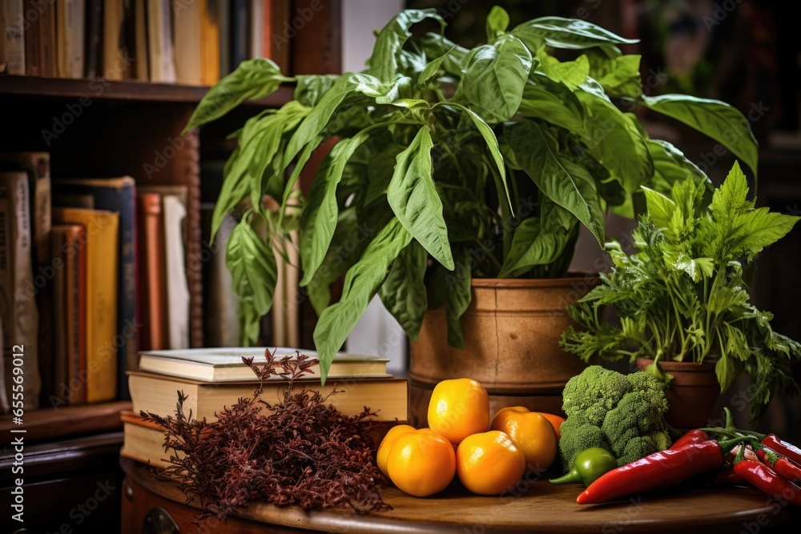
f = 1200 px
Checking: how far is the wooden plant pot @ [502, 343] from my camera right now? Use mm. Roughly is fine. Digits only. 1060
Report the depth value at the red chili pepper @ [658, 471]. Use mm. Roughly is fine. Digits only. 925
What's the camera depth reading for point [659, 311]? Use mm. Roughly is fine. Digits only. 1019
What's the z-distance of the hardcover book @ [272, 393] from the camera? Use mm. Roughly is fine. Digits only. 1015
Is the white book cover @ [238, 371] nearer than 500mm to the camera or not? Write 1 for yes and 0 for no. 0
